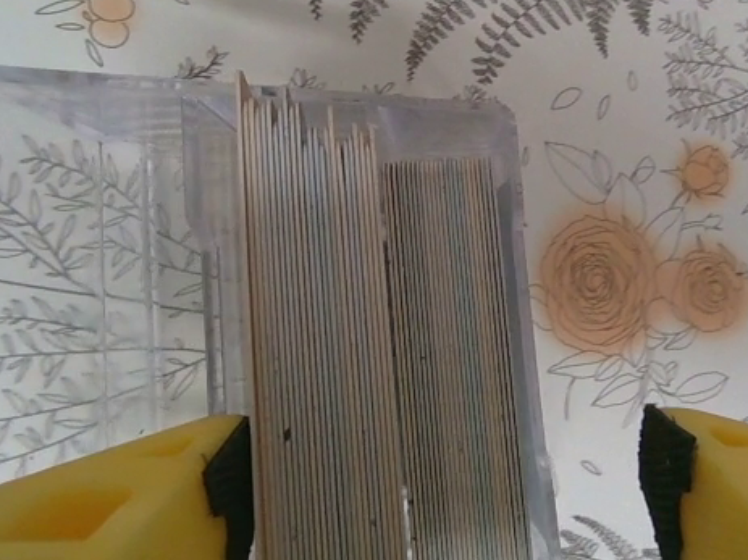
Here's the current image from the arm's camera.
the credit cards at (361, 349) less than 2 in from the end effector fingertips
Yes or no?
yes
